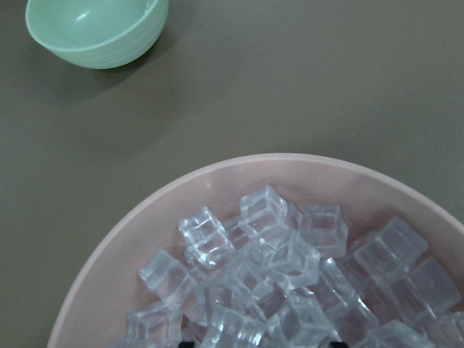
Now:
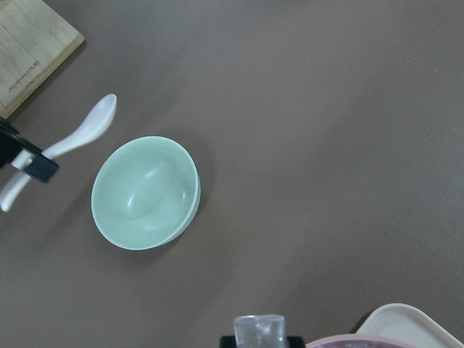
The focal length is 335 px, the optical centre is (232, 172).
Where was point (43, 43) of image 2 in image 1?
out of view
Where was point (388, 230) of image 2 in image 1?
[386, 108]
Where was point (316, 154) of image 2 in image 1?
[320, 14]
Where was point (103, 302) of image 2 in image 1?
[14, 131]
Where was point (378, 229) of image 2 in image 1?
[374, 105]
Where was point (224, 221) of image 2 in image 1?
[186, 69]
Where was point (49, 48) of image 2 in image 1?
out of view
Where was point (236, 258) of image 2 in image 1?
[187, 110]
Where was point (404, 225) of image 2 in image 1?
[409, 106]
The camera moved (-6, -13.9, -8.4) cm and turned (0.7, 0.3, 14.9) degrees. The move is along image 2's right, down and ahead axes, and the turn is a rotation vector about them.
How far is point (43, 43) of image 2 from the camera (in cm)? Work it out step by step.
Same point in image 1: out of view, so can't triangulate
Depth ≈ 58.0 cm
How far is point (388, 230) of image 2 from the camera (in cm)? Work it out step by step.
Same point in image 1: (386, 108)
Lens distortion: small
Without the rotation = (386, 108) rotated by (-0.7, -0.3, -14.9) degrees = (362, 75)
Disparity in y = 75 - 230 = -155 px
Pixels from centre = 75 - 172 = -97 px
Depth = (focal length × move down - pixels from centre × move ahead) / disparity = (335 × (-13.9) - (-97) × (-8.4)) / (-155) = (-4656.5 - 814.8) / (-155) = -5471.3 / (-155) = 35.3 cm
